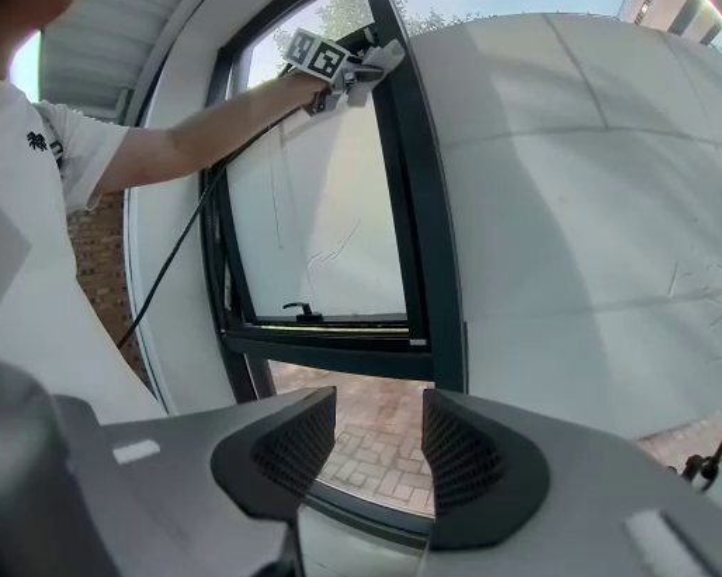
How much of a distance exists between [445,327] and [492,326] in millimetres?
122

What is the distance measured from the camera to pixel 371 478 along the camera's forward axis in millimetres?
880

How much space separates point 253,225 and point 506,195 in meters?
0.842

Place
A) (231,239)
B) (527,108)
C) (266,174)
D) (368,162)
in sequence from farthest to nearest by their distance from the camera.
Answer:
(231,239) > (266,174) > (368,162) > (527,108)

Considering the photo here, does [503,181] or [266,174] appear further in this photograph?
[266,174]

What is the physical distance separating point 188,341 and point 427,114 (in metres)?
1.042

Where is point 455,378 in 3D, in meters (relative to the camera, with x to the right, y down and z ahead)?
(0.167, 0.163, 0.341)

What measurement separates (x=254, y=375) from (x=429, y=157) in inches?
41.42

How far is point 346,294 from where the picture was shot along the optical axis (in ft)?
2.087

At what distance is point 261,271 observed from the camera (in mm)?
815

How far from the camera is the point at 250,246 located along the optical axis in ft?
2.701

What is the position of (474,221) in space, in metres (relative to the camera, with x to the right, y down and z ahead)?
(0.215, -0.130, 0.363)

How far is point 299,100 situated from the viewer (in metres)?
0.319

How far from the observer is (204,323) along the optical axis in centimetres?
78.0

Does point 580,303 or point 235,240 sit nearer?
point 580,303

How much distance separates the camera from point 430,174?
12.71 inches

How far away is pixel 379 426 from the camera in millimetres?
1170

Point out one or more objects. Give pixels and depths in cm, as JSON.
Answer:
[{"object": "black handle", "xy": [306, 309], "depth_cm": 67.6}]
